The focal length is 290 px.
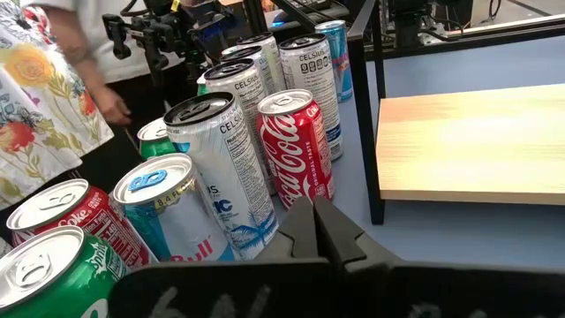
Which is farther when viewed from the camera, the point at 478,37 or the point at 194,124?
the point at 478,37

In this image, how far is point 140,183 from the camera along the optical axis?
0.186 metres

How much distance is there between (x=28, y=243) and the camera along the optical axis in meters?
0.177

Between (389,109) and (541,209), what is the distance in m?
0.190

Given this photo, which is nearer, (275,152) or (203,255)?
(203,255)

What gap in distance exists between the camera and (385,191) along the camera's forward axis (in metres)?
0.258

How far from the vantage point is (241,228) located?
24.5cm

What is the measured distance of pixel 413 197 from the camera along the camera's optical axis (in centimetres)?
25.2

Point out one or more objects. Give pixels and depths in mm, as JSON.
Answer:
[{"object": "red cola can", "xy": [296, 145], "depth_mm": 264}]

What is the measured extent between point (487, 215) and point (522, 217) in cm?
2.6

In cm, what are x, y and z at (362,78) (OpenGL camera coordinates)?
(5.5, 5.9, -20.4)

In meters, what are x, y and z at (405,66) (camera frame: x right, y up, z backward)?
(0.264, 0.208, -0.627)

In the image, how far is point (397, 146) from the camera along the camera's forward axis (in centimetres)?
30.1

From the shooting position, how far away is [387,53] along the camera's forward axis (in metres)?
0.686

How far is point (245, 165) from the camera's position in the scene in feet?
0.736

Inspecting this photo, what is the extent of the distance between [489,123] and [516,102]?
0.057 meters

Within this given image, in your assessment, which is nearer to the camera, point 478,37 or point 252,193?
point 252,193

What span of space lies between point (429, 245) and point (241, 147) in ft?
0.604
